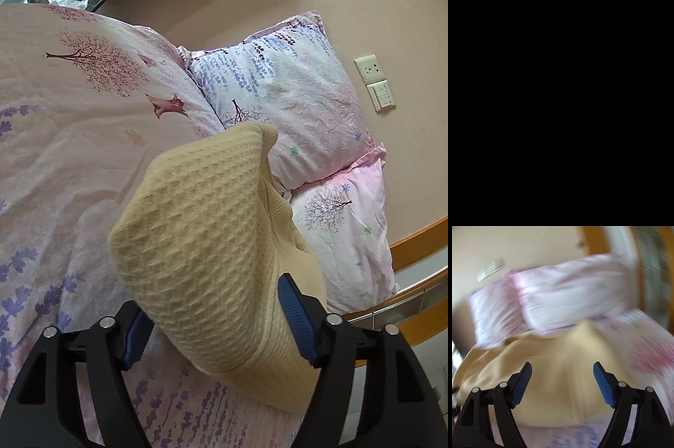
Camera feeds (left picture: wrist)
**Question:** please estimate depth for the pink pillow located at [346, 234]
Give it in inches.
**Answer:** 20.4

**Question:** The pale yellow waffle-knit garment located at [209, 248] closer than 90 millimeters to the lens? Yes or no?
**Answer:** Yes

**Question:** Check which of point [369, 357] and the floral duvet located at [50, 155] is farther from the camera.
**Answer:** floral duvet located at [50, 155]

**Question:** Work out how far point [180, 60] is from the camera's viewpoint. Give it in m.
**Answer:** 0.346

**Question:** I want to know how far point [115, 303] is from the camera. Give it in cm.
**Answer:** 10.3

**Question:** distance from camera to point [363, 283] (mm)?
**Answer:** 540

